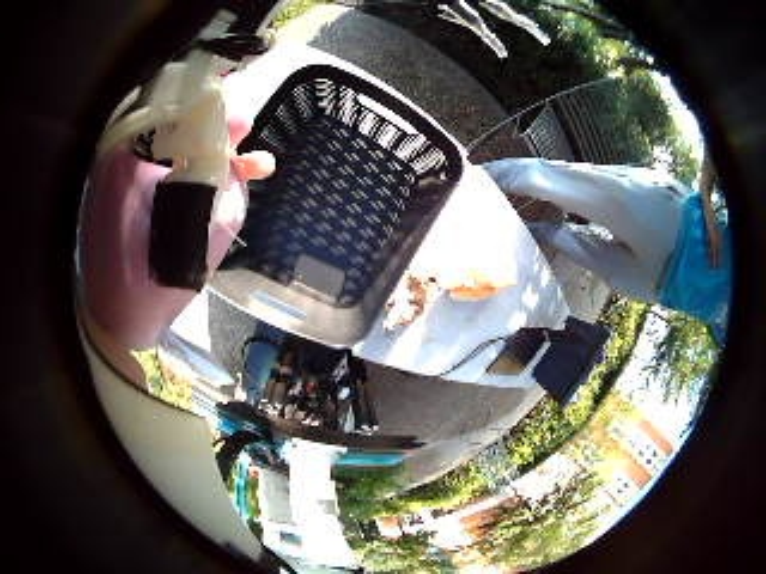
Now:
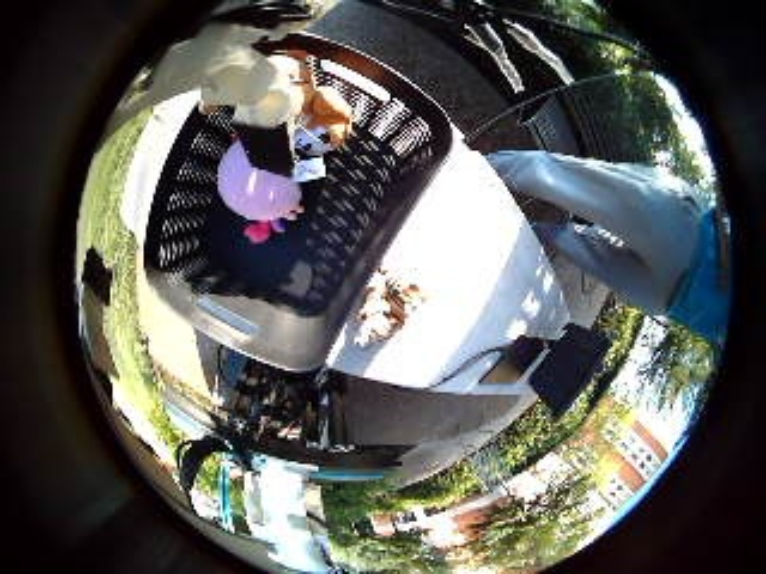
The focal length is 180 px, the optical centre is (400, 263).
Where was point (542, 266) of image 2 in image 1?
[539, 262]
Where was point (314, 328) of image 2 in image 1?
[351, 316]
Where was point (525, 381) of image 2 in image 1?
[529, 372]
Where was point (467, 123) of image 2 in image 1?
[467, 133]
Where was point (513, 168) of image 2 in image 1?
[511, 175]
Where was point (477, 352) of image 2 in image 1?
[484, 341]
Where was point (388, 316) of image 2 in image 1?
[412, 303]
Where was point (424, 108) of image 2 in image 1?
[442, 143]
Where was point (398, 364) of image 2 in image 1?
[416, 350]
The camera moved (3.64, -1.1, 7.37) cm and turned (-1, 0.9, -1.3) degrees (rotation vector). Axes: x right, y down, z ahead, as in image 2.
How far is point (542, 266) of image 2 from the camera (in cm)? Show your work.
Match in image 1: (539, 262)
Lens distortion: too large to triangulate
Depth ≈ 50.5 cm
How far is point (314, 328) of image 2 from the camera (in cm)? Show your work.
Match in image 1: (351, 316)
Lens distortion: too large to triangulate
Depth ≈ 25.7 cm
